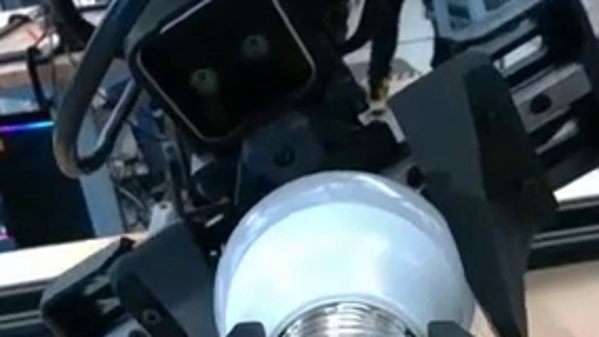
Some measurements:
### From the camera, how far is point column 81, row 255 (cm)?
63.3 centimeters

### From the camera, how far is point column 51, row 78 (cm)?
183.1 centimeters

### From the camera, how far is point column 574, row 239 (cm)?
52.2 centimeters

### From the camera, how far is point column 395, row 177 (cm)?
18.2 centimeters

